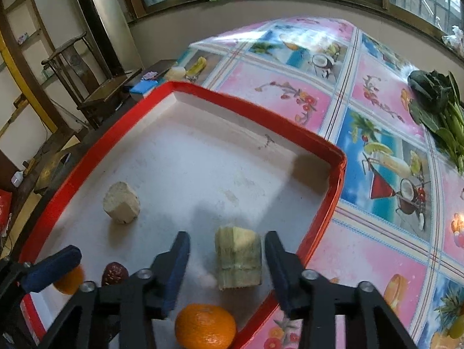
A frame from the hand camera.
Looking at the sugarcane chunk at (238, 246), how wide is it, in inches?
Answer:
0.9in
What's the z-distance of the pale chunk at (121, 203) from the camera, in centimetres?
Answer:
12.8cm
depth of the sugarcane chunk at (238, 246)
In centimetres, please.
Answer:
9.9cm
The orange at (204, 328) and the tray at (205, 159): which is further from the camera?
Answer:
The tray
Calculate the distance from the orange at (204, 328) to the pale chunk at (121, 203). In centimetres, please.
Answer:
9.8cm
